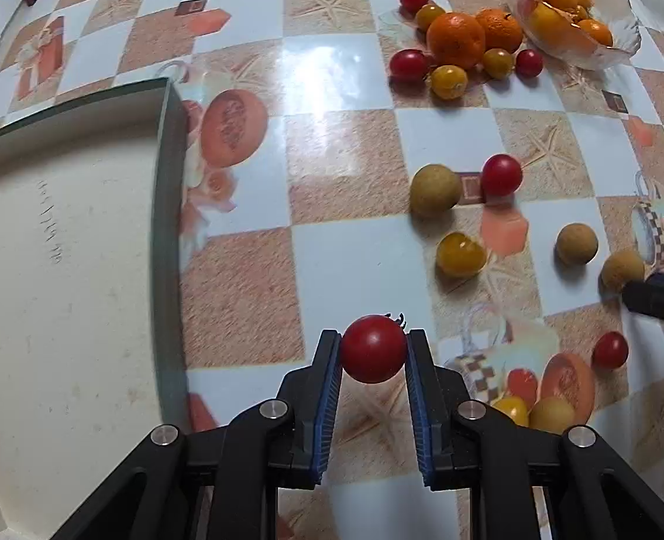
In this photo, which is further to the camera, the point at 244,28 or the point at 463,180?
the point at 244,28

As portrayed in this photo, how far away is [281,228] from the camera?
0.593ft

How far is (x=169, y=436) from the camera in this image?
0.07 meters

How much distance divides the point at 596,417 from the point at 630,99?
0.845 ft

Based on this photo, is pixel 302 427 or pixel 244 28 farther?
pixel 244 28

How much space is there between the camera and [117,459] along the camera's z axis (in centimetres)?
15.3

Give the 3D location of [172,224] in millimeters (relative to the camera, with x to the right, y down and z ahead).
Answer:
(-81, -22, 169)

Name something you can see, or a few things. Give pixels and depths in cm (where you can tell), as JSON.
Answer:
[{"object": "red tomato", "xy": [374, 355], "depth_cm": 11.1}, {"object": "tabletop", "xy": [336, 152], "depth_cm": 18.8}, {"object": "tray", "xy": [60, 293]}]

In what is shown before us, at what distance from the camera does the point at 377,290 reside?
0.17 m

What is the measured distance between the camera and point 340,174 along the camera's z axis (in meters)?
0.19

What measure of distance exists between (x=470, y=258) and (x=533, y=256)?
51mm

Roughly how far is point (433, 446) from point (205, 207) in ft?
0.53

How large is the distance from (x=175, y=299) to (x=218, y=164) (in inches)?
3.00

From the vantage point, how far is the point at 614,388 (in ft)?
0.54

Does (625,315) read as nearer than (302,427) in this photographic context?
No

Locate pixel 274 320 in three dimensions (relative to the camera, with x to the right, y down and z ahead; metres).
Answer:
(-0.028, 0.024, 0.173)

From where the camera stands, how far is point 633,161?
190mm

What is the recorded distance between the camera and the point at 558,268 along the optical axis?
17.7cm
